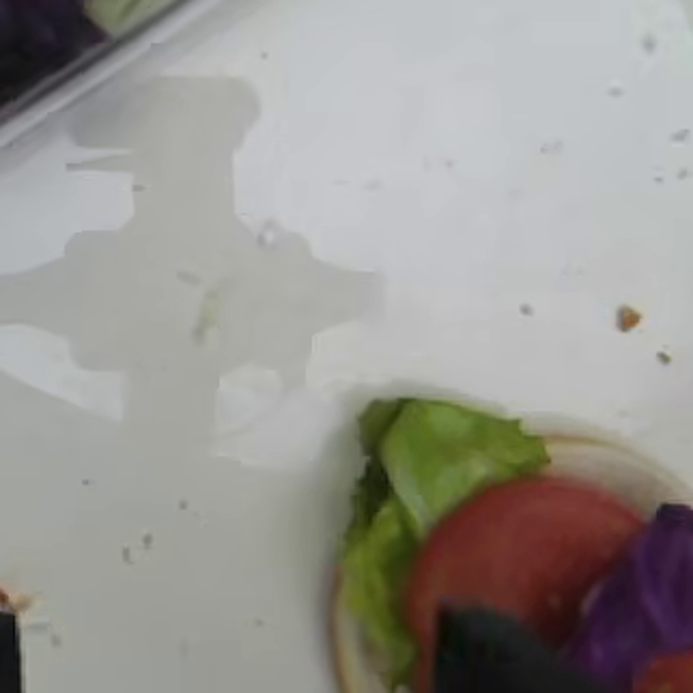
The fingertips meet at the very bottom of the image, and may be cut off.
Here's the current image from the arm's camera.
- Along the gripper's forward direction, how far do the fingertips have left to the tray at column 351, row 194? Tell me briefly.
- 0.127 m forward.
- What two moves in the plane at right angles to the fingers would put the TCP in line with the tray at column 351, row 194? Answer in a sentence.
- 0.028 m to the right and 0.037 m up should do it.
